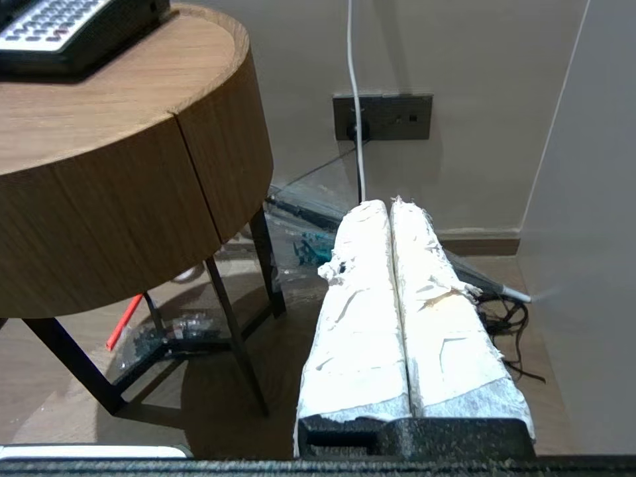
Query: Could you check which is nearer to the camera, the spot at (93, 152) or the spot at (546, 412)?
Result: spot at (93, 152)
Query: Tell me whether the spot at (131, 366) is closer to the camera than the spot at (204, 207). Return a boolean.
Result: False
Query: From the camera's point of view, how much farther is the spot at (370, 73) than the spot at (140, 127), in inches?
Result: 14.3
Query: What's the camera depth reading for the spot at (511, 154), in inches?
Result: 31.0
